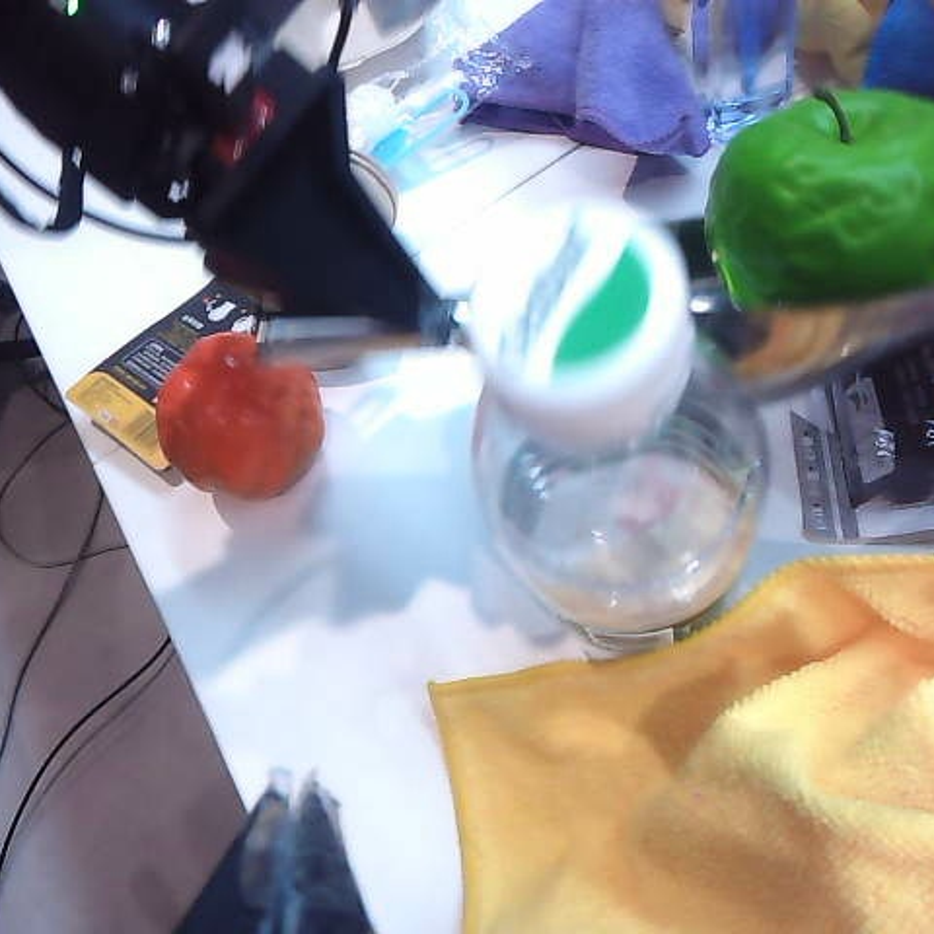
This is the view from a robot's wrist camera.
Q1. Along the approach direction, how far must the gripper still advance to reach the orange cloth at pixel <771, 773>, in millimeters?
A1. About 79 millimeters.

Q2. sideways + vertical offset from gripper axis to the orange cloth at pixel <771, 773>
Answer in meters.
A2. The in-plane displacement from the gripper axis to the orange cloth at pixel <771, 773> amounts to 0.101 meters right and 0.088 meters down.

